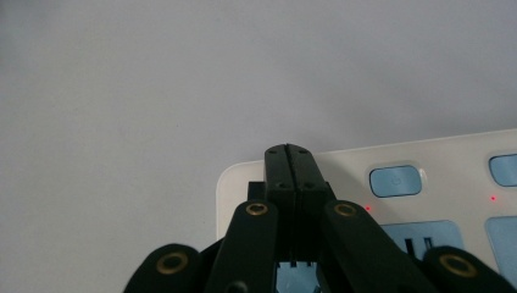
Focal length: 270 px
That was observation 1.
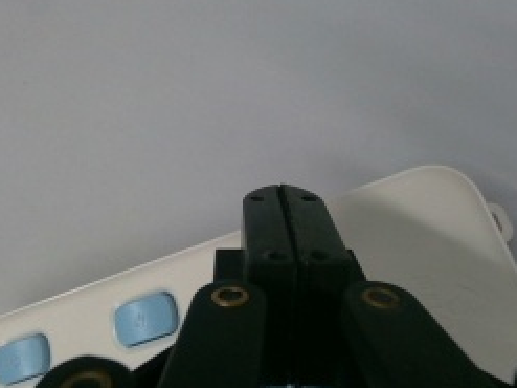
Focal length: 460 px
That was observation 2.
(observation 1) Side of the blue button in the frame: right.
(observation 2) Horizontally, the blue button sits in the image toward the left.
